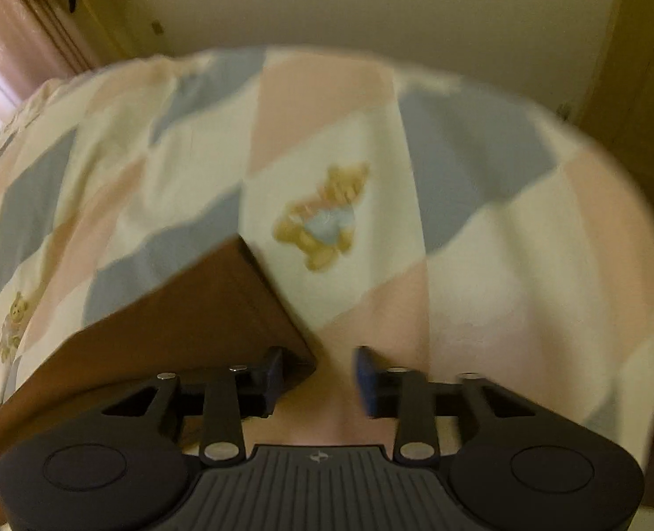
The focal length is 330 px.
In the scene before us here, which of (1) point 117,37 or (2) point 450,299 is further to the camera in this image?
(1) point 117,37

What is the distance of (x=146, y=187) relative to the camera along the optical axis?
240mm

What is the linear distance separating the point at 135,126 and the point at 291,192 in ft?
0.733

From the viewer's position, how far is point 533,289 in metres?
0.145

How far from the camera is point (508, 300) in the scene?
0.147 m

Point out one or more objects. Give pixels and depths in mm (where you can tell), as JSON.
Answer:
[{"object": "bedspread", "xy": [478, 228], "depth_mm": 168}, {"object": "curtained window", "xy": [1, 61]}]

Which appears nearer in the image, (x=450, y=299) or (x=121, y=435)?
(x=121, y=435)

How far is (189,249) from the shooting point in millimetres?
202

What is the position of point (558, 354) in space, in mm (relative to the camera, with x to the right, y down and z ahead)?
(113, 41, 126)

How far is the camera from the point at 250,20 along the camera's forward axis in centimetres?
114.0

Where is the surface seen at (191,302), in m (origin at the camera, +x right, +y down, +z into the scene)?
(-0.072, 0.020, 0.164)

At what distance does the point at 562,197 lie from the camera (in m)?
0.166

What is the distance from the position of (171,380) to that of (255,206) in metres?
0.144

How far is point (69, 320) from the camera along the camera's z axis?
19.5 cm

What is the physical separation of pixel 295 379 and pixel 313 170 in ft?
0.432

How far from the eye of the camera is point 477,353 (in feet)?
0.457

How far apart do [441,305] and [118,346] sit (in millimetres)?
178

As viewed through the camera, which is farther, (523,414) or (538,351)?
(538,351)
